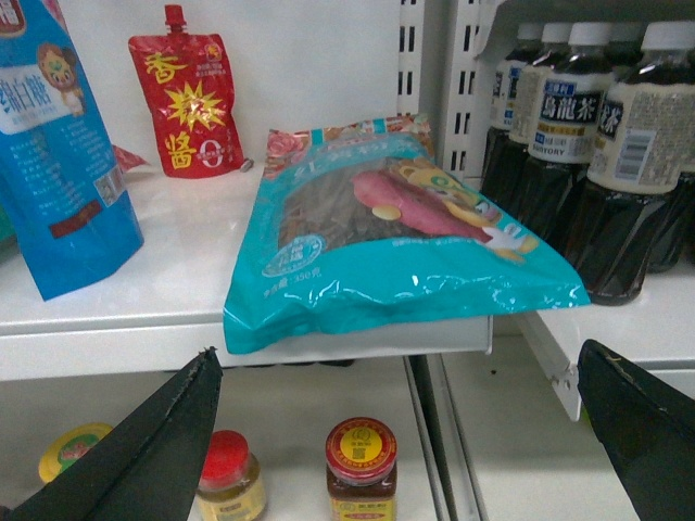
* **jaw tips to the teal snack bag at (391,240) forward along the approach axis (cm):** 16.3
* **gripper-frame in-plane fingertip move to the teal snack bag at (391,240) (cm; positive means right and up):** 1.3, -4.9
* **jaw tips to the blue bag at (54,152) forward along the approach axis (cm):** 20.5
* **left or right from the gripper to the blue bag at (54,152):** left
